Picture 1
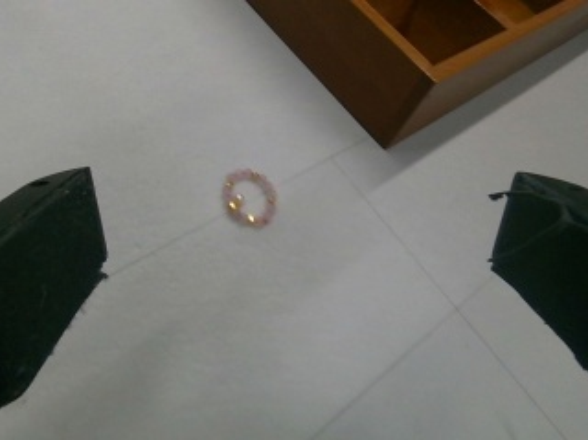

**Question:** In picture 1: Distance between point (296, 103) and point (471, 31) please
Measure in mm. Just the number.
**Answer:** 97

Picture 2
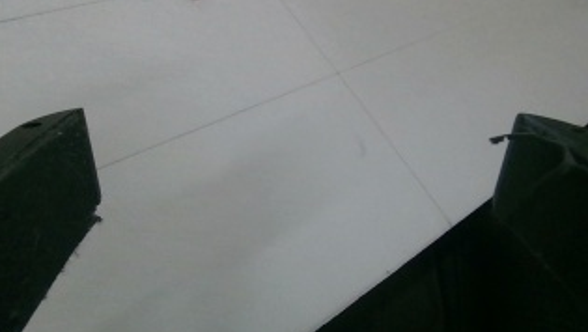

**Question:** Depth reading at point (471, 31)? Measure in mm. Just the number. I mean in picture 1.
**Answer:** 210

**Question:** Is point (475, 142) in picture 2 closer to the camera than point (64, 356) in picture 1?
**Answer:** no

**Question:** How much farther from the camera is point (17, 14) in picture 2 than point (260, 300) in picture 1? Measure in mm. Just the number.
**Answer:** 29

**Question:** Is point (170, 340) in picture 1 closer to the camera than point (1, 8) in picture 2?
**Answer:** yes

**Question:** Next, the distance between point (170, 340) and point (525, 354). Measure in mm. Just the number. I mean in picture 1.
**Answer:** 151

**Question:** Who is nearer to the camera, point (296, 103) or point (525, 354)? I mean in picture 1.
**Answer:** point (525, 354)

